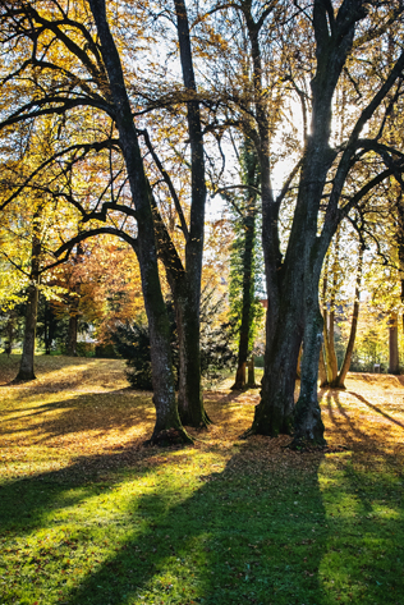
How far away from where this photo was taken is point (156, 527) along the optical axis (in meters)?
6.74

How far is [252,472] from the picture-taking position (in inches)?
385

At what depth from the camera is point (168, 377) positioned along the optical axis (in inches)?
484

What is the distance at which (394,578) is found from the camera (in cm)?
539

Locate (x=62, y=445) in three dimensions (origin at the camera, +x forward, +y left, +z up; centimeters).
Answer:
(1296, 304, -309)

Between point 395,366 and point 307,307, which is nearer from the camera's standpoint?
point 307,307

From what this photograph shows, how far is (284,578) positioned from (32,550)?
2.50 meters

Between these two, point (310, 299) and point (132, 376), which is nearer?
point (310, 299)

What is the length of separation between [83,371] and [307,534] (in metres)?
21.3

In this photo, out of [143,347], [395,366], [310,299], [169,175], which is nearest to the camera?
[310,299]

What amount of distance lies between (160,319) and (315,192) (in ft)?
13.8

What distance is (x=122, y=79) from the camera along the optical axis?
1128cm

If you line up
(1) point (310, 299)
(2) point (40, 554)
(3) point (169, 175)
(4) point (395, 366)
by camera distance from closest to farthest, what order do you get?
(2) point (40, 554) < (1) point (310, 299) < (3) point (169, 175) < (4) point (395, 366)

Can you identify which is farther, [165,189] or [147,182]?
[165,189]

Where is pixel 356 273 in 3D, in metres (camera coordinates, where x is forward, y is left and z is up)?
(20.81, -5.80, 1.13)

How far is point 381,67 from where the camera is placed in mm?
13003

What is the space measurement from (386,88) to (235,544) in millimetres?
9301

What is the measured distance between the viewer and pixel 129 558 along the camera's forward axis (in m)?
5.86

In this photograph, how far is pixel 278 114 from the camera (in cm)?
1373

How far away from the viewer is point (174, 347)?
21.0 meters

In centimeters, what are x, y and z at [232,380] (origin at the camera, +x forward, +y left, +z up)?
(3011, -162, -403)

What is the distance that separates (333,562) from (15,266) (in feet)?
54.9

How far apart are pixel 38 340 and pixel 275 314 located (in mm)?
30057
